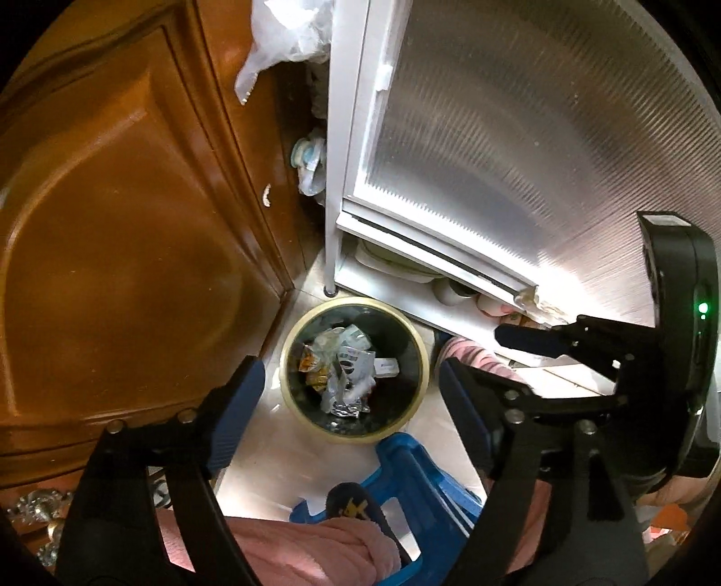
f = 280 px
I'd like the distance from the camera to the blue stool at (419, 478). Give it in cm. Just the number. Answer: 40.4
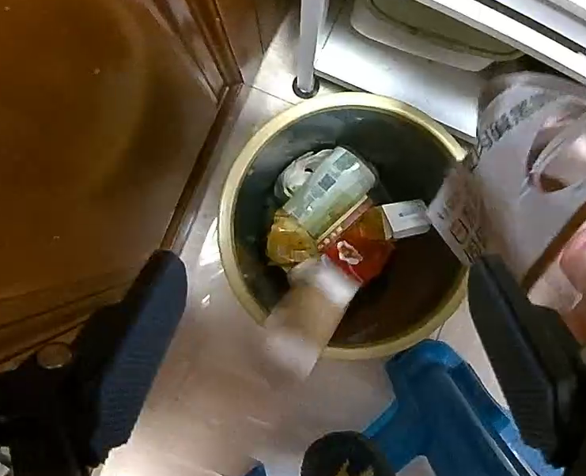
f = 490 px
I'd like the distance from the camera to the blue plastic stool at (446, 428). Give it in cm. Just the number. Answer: 47.3
